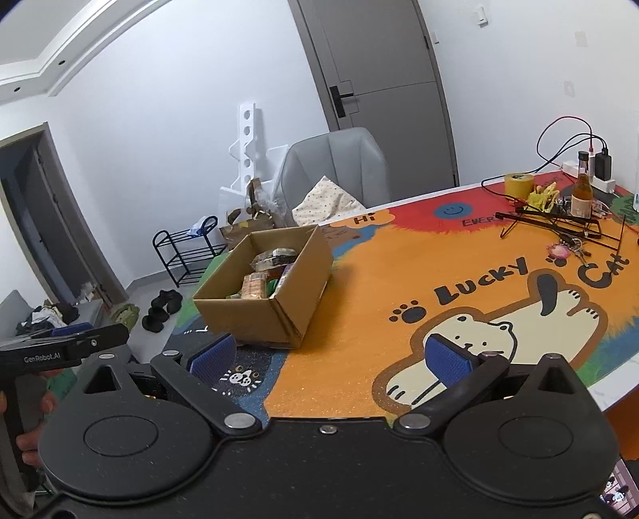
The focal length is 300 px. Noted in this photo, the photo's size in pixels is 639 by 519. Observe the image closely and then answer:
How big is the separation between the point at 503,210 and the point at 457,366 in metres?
0.625

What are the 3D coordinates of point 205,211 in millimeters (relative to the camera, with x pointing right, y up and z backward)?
(-1008, 431, -2309)

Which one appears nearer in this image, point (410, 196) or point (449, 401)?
point (449, 401)

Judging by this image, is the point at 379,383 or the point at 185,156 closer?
the point at 379,383

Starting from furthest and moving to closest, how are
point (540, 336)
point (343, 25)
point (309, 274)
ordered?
point (343, 25)
point (309, 274)
point (540, 336)

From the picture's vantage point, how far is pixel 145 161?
2.066m

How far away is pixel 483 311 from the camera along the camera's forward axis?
1.240 feet

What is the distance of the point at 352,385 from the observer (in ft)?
1.137

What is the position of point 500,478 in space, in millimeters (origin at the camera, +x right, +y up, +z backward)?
(30, -37, -35)

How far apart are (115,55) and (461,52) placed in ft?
8.575

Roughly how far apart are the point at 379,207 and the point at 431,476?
0.774 metres

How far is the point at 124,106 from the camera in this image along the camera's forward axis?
5.917 ft

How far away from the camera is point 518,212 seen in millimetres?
545

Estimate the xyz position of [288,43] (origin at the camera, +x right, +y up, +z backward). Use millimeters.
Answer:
(-272, 1542, -1665)

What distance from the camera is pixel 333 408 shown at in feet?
1.067

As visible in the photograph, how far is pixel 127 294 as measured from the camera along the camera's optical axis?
262.0 centimetres

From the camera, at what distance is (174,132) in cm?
196.2

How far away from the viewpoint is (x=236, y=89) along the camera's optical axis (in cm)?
182.7

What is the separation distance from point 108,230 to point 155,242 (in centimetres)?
64.9

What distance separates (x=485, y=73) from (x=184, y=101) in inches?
80.16

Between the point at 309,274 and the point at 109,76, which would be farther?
the point at 109,76

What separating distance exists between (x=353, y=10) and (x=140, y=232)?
2588 millimetres

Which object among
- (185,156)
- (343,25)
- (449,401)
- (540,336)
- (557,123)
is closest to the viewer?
(449,401)
